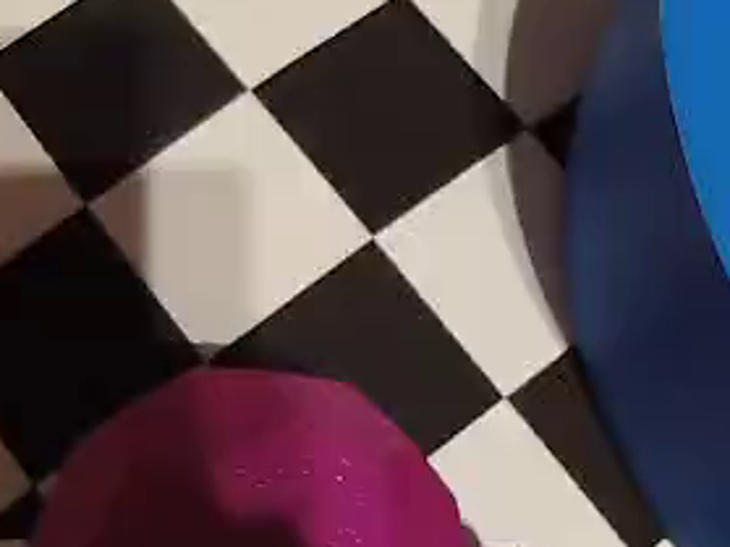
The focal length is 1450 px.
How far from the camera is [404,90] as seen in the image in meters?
0.146

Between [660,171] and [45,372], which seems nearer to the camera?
[660,171]

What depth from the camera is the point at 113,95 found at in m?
0.145

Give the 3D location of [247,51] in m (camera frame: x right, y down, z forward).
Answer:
(-0.012, -0.023, 0.147)

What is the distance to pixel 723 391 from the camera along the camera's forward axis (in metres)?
0.105

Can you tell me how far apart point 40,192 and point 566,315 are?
0.053 m

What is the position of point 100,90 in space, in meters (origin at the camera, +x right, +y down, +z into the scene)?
(-0.027, -0.019, 0.145)

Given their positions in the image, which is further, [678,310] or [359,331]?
[359,331]

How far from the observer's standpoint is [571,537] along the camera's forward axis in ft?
0.431

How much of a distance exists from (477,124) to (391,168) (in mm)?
10

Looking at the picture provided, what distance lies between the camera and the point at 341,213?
0.141m

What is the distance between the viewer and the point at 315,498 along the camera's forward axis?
0.118 m

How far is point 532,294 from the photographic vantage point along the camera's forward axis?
139 millimetres

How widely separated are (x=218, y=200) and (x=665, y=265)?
5.0 centimetres

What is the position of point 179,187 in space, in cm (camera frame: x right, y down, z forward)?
(-1.8, -0.9, 14.1)

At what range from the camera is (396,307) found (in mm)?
138

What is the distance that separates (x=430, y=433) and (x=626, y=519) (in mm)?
20

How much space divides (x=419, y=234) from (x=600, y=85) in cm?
2.6

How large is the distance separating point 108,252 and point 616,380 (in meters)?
0.050

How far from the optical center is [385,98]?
0.146m
